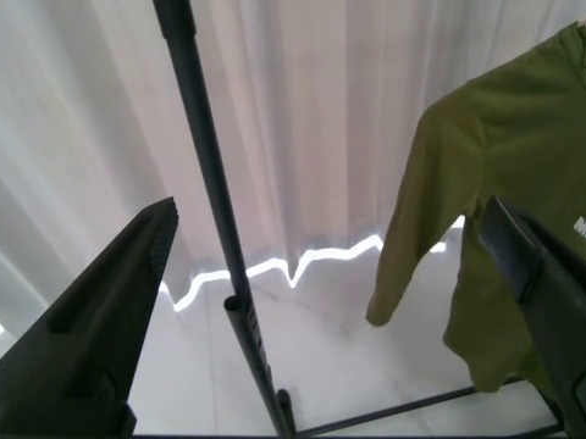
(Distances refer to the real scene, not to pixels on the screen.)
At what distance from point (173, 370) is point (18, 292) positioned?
1.775 ft

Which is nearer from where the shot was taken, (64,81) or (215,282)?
(64,81)

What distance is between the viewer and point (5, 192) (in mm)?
1043

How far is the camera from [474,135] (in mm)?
422

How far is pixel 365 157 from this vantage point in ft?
3.97

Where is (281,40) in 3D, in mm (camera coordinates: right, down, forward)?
(-27, -422, 937)

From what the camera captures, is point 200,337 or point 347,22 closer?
point 347,22

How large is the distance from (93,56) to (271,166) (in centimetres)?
50.4

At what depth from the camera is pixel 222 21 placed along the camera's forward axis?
34.73 inches

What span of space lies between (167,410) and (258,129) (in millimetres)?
822

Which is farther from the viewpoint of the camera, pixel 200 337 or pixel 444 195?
pixel 200 337

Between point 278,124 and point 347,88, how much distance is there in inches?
7.97

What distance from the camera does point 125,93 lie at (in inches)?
37.90

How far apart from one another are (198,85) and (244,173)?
932 millimetres

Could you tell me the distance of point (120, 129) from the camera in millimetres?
991

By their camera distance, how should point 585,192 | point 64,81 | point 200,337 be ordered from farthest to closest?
point 200,337, point 64,81, point 585,192

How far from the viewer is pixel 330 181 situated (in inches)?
48.89

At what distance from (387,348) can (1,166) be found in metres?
1.16

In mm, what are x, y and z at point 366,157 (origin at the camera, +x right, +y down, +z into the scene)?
(225, -187, 1211)

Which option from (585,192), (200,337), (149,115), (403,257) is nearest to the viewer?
(585,192)

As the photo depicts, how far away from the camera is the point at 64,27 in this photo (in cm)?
81.4

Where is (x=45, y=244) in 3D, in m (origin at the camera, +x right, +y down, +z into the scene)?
(-0.739, 0.075, 1.185)

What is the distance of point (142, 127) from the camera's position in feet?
3.40
